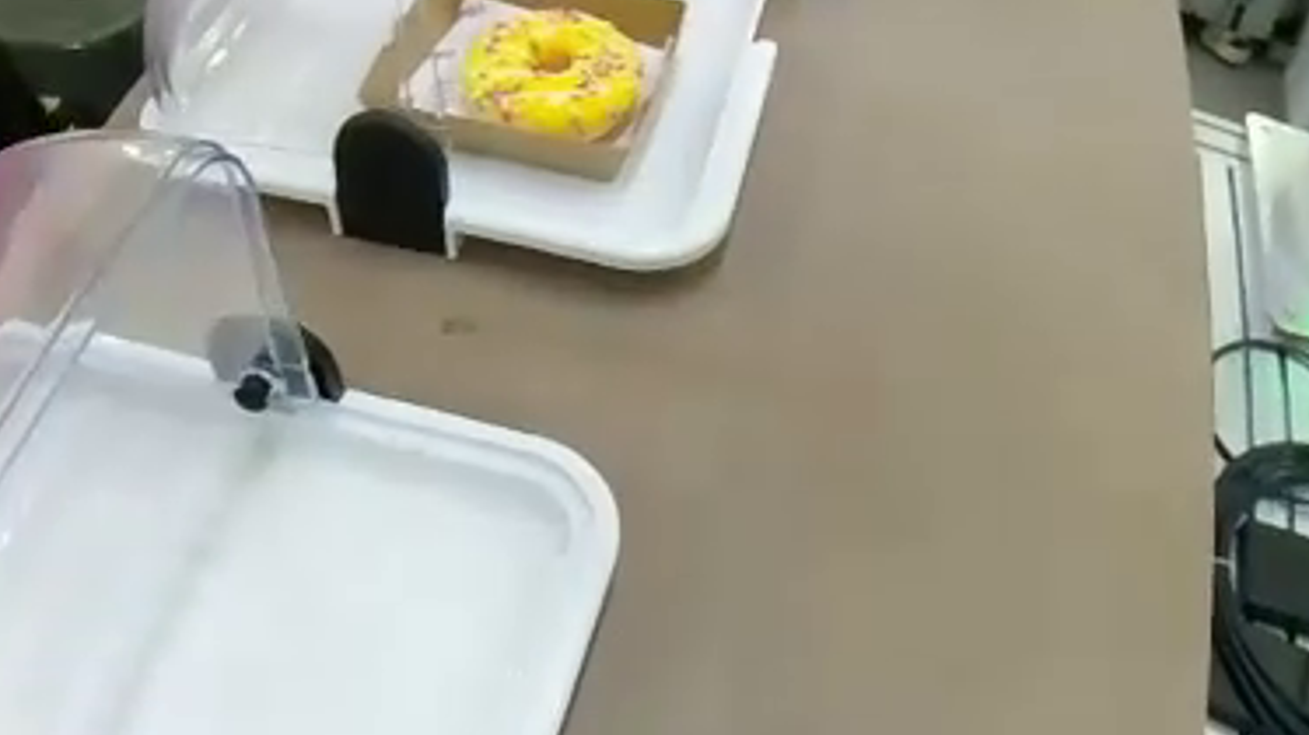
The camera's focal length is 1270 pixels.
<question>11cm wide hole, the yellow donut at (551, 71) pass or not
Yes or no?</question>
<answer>yes</answer>
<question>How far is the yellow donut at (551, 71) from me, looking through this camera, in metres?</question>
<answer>0.627m</answer>
